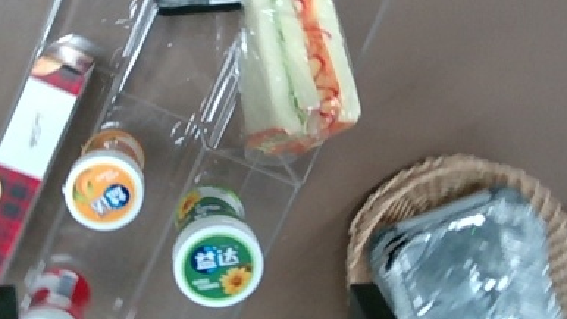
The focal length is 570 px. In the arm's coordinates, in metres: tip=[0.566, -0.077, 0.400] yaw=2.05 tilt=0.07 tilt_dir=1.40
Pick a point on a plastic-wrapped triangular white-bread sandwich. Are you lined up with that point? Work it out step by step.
Plastic-wrapped triangular white-bread sandwich: pixel (297, 80)
Spot straight below the gripper: (191, 78)
Offset right in the picture ~ 0.061 m
Offset up in the picture ~ 0.031 m
Picture right, in the arm's axes = (cos(yaw), sin(yaw)) = (cos(2.05), sin(2.05)) = (-0.461, 0.887)
Picture up, in the arm's axes = (-sin(yaw), cos(yaw)) = (-0.887, -0.461)
Move = offset right * picture right + offset up * picture up = 0.061 * (-0.461, 0.887) + 0.031 * (-0.887, -0.461) = (-0.056, 0.040) m
New position = tip + move = (0.566, -0.077) + (-0.056, 0.040) = (0.510, -0.037) m
Distance to move = sqrt((-0.056)**2 + 0.040**2) = 0.069 m
Lined up (within 0.02 m)? 0.069 >= 0.02, so no
